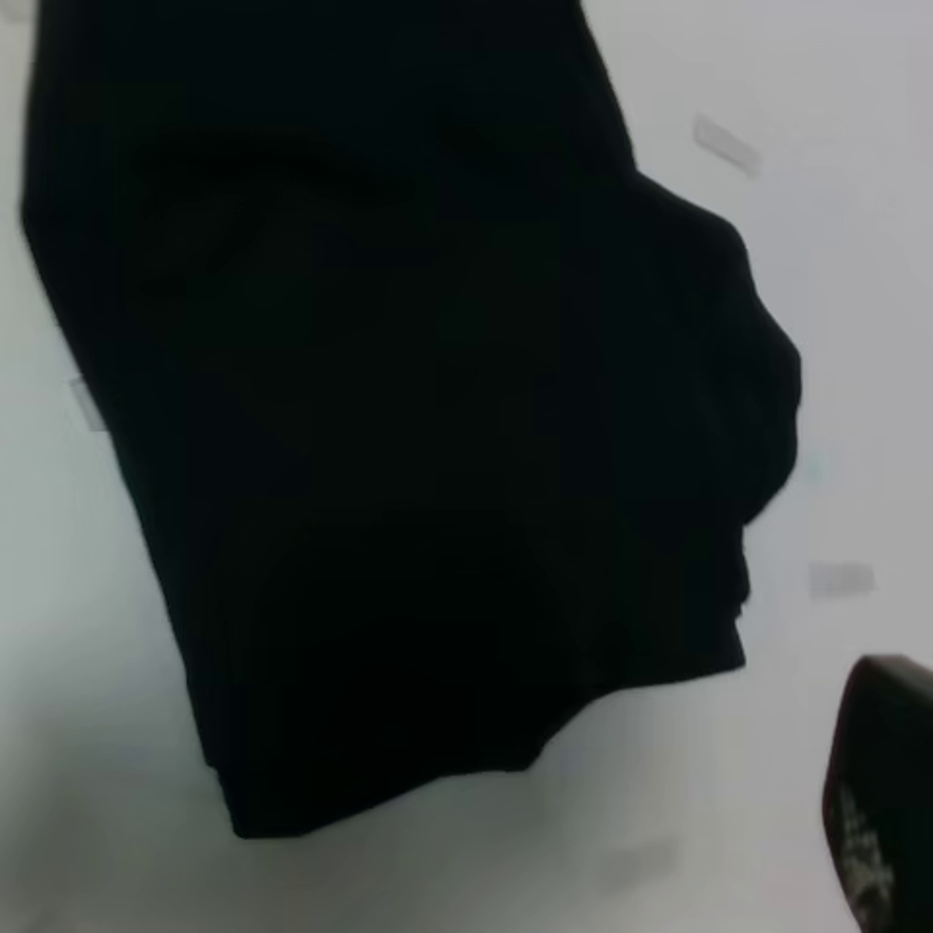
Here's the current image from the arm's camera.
Camera view: the black cloth at [448, 393] left or right of the gripper?
right
From the fingertips, how far forward (along the gripper axis) is the black cloth at [448, 393]? (Unit: cm)
16.6 centimetres
